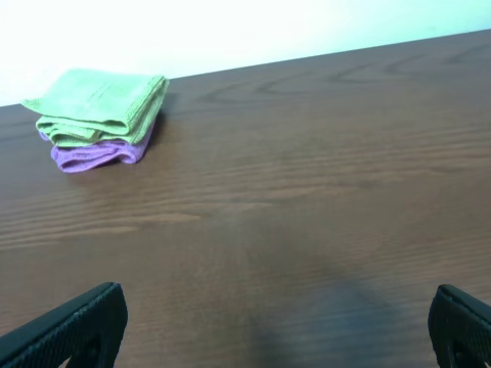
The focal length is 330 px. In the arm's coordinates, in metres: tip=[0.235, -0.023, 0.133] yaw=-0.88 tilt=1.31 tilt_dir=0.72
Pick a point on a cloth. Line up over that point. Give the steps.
Cloth: pixel (98, 100)
Spot straight below the gripper: below the image
Error right in the image ~ -0.220 m
Error up in the image ~ 0.313 m
Image right, in the arm's axes = (cos(yaw), sin(yaw)) = (cos(-0.88), sin(-0.88)) = (0.637, -0.771)
Image up, in the arm's axes = (-sin(yaw), cos(yaw)) = (0.771, 0.637)
Move = error right * image right + error up * image up = -0.220 * (0.637, -0.771) + 0.313 * (0.771, 0.637) = (0.101, 0.369) m
Target = tip + move = (0.235, -0.023) + (0.101, 0.369) = (0.336, 0.346) m
Distance to move = sqrt(0.101**2 + 0.369**2) = 0.383 m
Lined up to begin with (within 0.02 m)? 0.383 >= 0.02, so no
